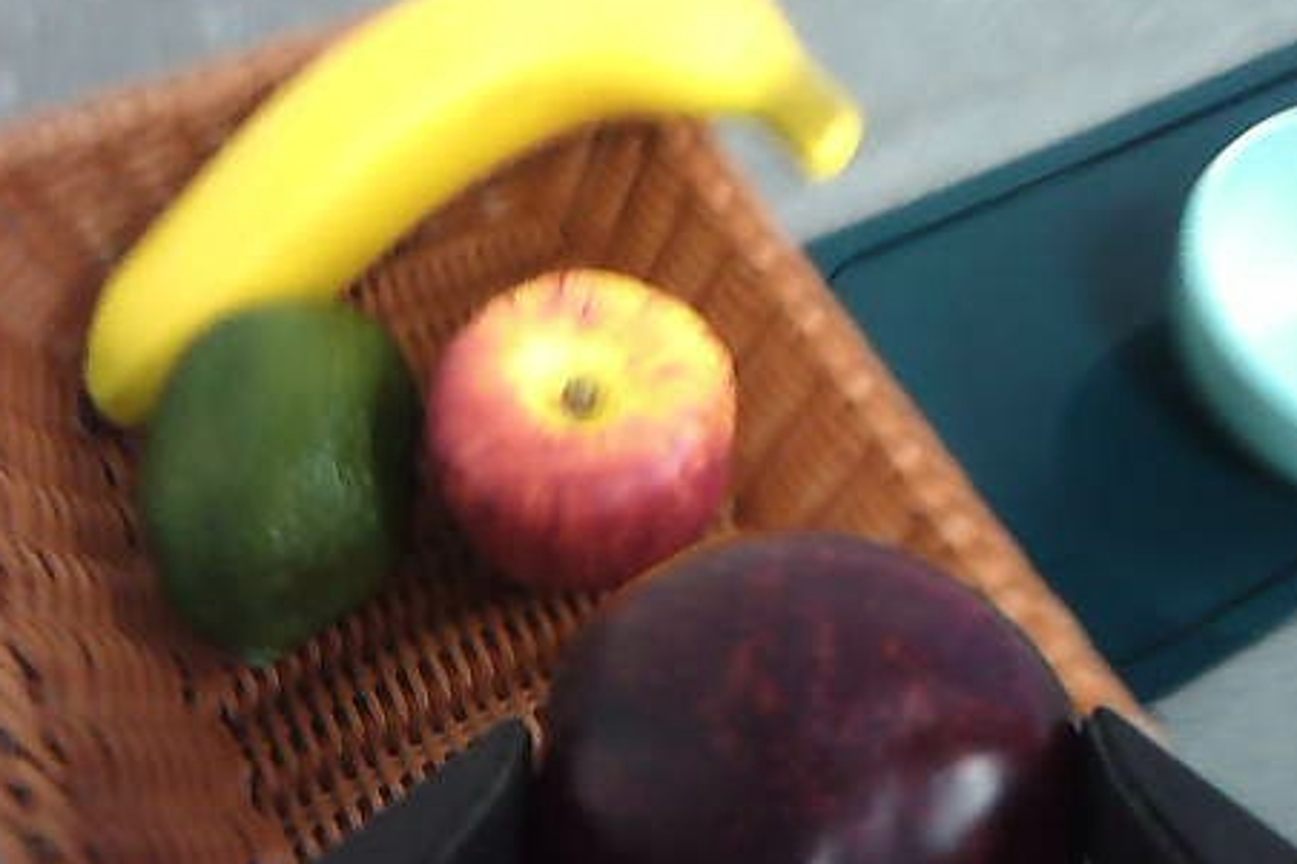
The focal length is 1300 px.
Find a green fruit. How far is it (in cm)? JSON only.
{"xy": [279, 469], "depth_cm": 27.5}
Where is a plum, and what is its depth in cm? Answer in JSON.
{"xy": [804, 828], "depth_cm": 10.2}
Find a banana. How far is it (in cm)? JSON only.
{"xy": [417, 121], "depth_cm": 30.7}
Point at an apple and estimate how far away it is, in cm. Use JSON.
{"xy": [583, 426], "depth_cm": 27.4}
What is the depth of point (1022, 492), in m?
0.36
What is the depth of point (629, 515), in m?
0.27
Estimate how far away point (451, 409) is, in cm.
27.4
